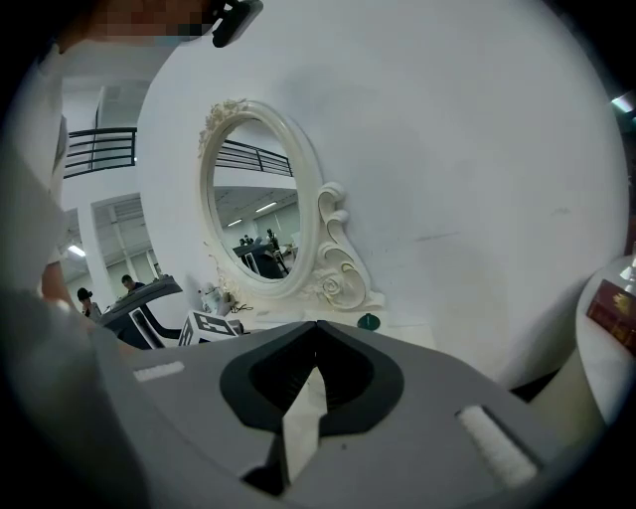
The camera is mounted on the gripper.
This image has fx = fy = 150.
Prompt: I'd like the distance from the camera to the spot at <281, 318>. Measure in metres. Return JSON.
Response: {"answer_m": 0.436}

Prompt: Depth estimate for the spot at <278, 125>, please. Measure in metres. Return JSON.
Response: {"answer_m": 0.296}

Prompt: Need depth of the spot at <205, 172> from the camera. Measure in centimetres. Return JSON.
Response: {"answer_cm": 48.5}

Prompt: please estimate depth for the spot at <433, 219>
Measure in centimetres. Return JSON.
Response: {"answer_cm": 27.8}

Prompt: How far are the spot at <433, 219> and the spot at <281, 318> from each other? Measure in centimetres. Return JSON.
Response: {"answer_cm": 48.8}

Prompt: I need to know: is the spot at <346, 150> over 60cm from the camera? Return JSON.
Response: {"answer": false}

